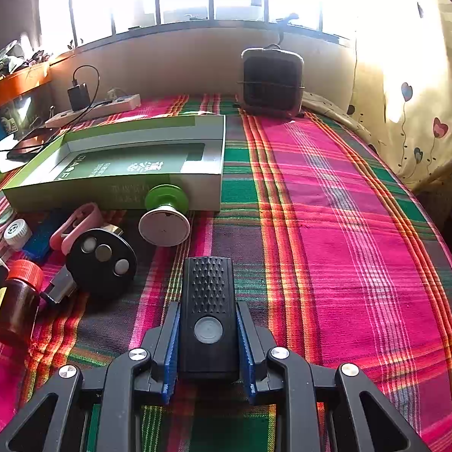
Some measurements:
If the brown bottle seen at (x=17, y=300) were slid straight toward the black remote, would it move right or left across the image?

right

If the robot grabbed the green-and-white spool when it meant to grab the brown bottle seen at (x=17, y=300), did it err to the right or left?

right

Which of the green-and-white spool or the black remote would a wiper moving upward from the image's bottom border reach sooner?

the black remote

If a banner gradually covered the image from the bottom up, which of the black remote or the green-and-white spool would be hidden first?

the black remote

